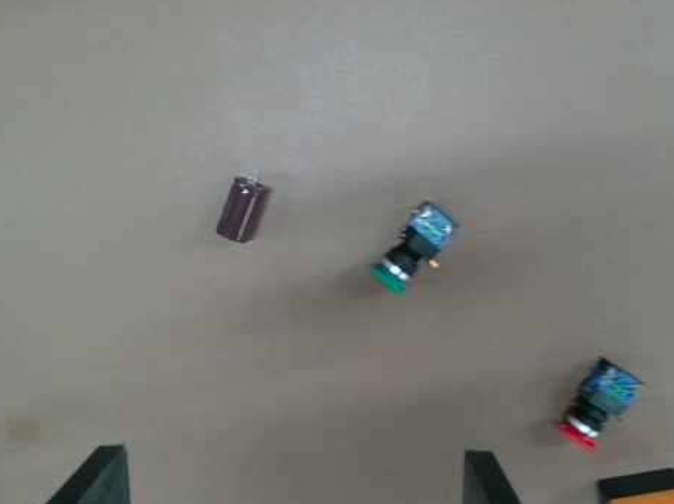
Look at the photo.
Tell me how far into the scene the green-capped button at [406, 252] sits, measured from the camera.
Answer:
48.9 centimetres
What depth would a depth sensor at the camera report for pixel [425, 87]?
Answer:
48.4 centimetres
How far does pixel [80, 434] lie from the point of view of this shot?
Answer:
56.0 centimetres
What depth would a depth sensor at the camera report for pixel [353, 199]?
Answer:
50.5 centimetres
